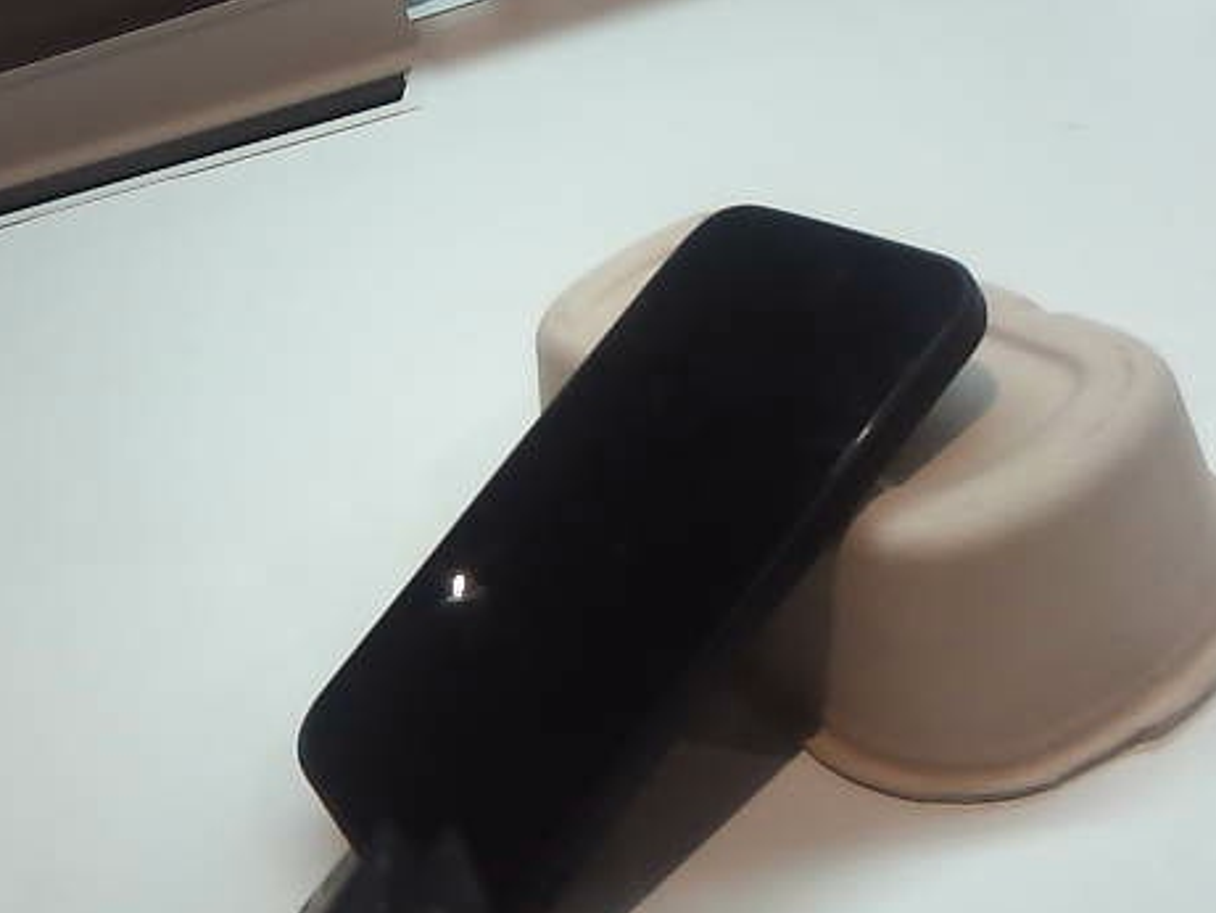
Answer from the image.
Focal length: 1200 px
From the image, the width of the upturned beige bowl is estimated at 74 millimeters.
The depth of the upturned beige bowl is 218 millimeters.
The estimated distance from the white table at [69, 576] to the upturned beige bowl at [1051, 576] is 288 millimeters.
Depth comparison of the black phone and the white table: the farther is the white table.
